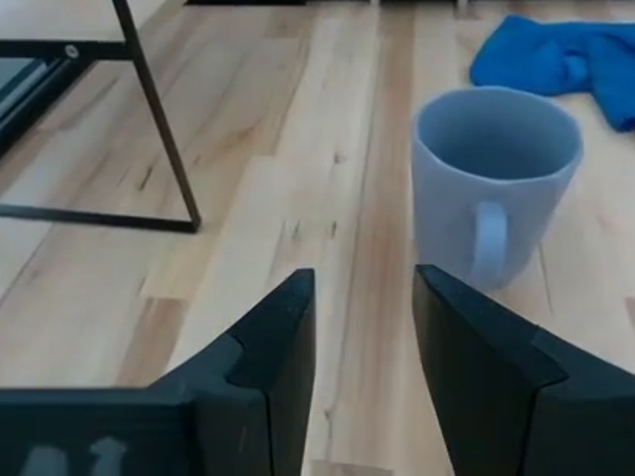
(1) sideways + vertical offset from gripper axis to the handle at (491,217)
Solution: Right: 0.074 m / down: 0.034 m
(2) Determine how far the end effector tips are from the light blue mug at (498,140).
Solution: 0.234 m
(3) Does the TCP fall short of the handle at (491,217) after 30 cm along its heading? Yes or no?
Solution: No
